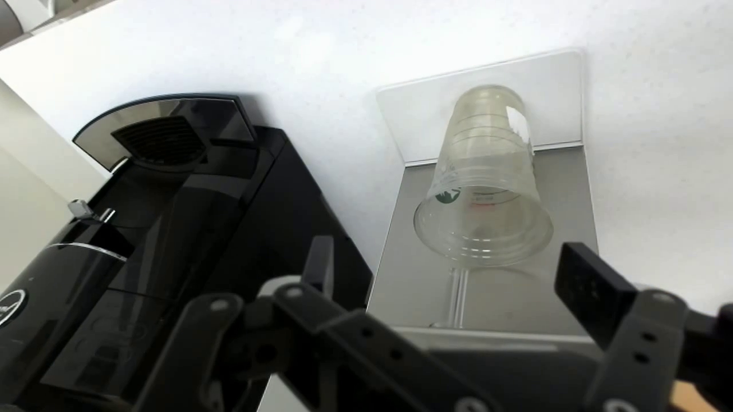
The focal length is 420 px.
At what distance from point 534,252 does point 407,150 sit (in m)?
0.188

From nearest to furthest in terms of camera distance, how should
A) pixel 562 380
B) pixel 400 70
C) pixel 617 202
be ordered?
1. pixel 562 380
2. pixel 400 70
3. pixel 617 202

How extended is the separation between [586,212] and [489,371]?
29.6 cm

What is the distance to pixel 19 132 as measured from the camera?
0.864 metres

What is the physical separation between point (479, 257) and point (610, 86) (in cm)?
19.7

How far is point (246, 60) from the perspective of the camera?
446 millimetres

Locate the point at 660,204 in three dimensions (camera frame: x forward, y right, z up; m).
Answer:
(0.456, 0.317, 0.004)

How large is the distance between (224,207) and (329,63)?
0.181 m

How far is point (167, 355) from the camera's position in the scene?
0.090m

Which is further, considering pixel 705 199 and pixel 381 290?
pixel 705 199

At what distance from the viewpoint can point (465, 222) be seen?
1.177 feet

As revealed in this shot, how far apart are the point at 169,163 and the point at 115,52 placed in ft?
0.451

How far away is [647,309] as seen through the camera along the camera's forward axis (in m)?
0.110

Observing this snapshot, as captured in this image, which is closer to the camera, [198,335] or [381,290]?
[198,335]

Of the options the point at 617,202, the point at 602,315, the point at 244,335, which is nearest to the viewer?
the point at 244,335

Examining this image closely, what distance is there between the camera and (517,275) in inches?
12.86

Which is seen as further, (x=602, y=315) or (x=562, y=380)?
(x=602, y=315)

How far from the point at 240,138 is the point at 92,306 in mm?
221

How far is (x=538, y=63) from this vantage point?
0.360 meters

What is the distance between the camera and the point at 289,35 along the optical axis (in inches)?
16.28

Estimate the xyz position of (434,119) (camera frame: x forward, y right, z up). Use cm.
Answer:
(42.1, 6.7, 8.9)

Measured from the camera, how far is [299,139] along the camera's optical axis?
1.692 feet

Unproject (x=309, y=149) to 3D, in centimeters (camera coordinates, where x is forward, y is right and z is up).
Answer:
(52.3, -7.3, 7.4)
